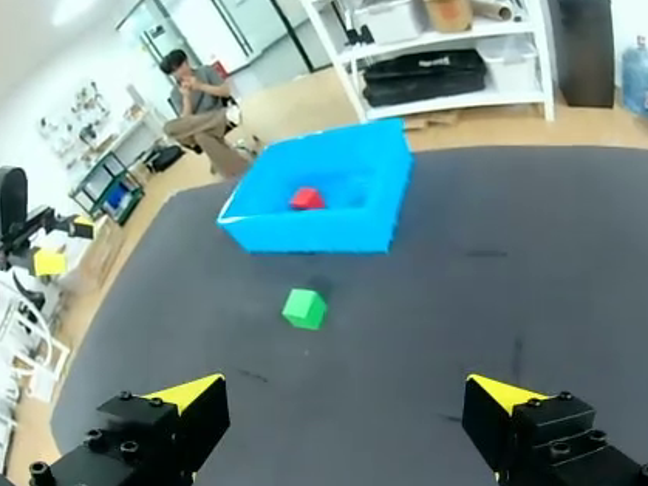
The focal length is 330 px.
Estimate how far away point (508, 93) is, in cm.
142.4
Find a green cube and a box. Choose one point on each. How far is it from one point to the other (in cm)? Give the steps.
Green cube: pixel (305, 307), depth ≈ 32.2 cm
Box: pixel (320, 232), depth ≈ 35.7 cm
Gap in the image plane ≈ 7.8 cm
Depth gap = 35.7 - 32.2 = 3.5 cm
Straight-line distance = √(gap in the image plane² + depth gap²) = √(7.8² + 3.5²) = 8.5 cm
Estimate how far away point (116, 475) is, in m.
0.04
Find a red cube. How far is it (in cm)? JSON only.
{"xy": [305, 195], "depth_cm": 42.2}
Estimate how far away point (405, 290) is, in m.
0.32
